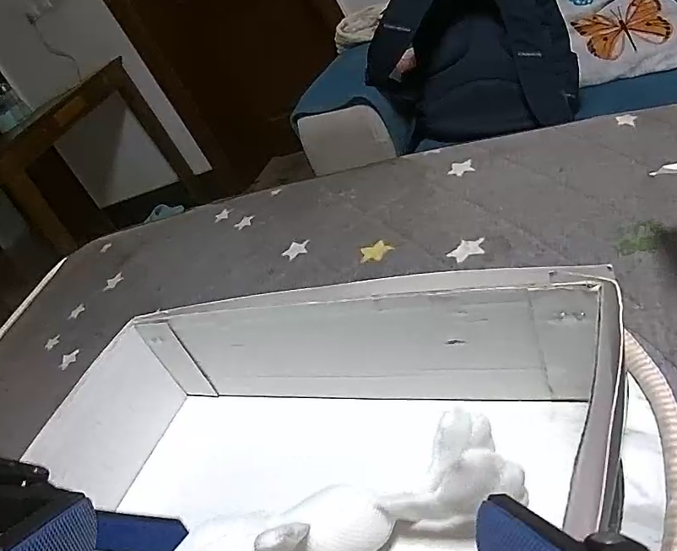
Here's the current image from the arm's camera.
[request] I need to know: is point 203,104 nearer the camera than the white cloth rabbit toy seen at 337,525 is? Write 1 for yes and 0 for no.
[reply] 0
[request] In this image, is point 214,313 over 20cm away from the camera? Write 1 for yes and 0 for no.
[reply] 1
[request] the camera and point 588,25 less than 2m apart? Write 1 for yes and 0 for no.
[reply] 1
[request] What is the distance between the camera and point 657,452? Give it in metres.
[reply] 0.219
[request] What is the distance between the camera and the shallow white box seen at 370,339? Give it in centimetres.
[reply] 27.8
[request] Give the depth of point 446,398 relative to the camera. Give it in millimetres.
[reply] 284
